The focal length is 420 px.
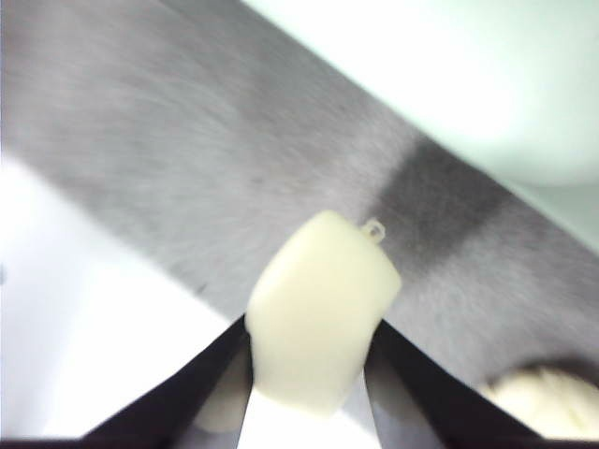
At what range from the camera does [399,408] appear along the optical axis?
0.086 metres

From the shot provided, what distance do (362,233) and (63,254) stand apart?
20.5 centimetres

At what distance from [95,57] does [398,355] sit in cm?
19.7

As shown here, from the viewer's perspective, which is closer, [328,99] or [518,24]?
[518,24]

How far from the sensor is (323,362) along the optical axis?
0.099m

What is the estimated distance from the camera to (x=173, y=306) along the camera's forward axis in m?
0.234

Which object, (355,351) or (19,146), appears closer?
(355,351)

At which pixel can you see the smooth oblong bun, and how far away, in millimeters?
(320,323), 102 millimeters

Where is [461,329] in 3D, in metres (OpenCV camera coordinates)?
(0.069, 0.047, 0.188)

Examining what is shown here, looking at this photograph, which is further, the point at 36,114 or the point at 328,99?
the point at 36,114

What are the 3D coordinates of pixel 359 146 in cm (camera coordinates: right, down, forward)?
(2.2, -3.2, 17.8)

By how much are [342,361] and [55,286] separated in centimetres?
22.4

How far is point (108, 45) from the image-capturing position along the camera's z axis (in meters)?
0.200

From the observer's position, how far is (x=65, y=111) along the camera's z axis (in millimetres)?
218

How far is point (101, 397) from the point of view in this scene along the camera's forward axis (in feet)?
0.893

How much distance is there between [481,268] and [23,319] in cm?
27.7

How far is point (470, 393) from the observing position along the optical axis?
3.10 inches

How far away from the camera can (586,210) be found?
0.371ft
